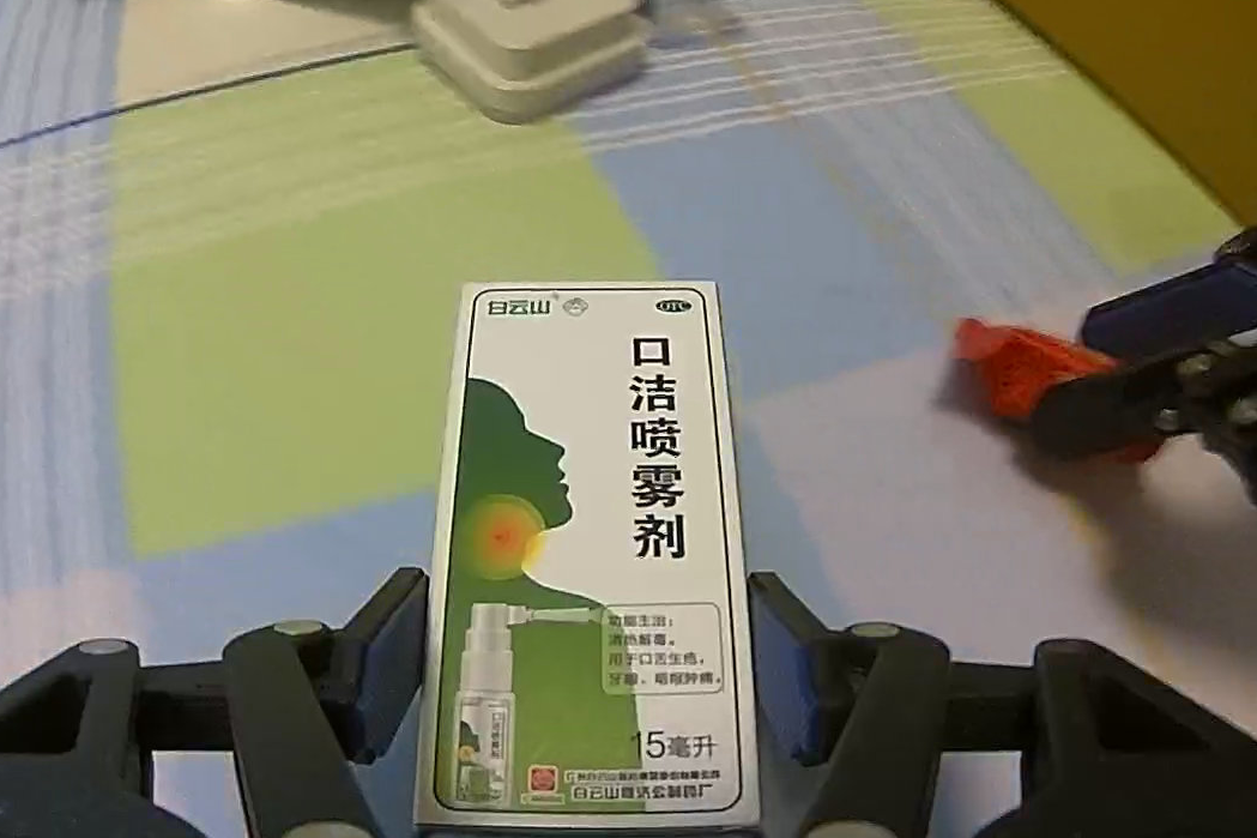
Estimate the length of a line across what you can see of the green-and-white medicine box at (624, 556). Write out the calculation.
Actual size ≈ 4.8 cm
Edge pixels: (433, 558), (740, 556)
Apparent size = √((740 - 433)² + (558 - 556)²) = 307 px
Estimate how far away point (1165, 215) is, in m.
0.277
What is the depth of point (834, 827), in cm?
6.3
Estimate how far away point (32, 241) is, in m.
0.237
